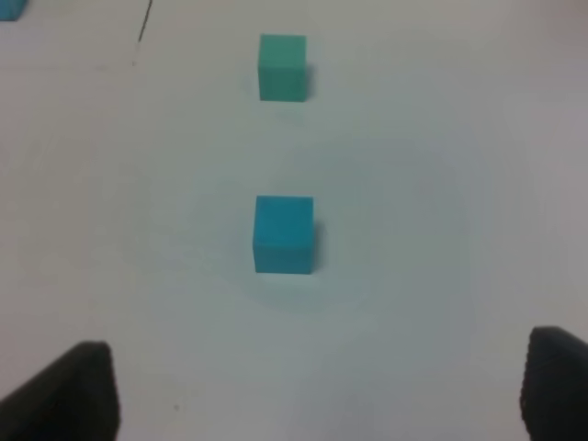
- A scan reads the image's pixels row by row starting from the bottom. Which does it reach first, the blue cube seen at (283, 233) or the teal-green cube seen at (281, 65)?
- the blue cube
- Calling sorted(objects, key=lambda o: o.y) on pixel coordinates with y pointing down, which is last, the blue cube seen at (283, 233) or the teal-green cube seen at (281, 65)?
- the blue cube
